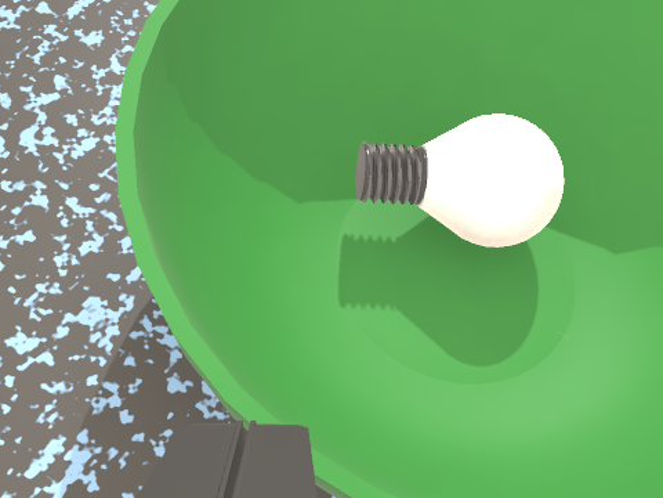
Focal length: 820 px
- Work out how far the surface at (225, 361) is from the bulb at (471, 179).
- 6.7 cm
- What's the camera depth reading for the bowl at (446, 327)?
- 18.8 cm
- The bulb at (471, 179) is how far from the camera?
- 17.7 cm
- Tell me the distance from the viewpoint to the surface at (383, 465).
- 15.4 cm
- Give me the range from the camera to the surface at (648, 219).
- 20.1 cm
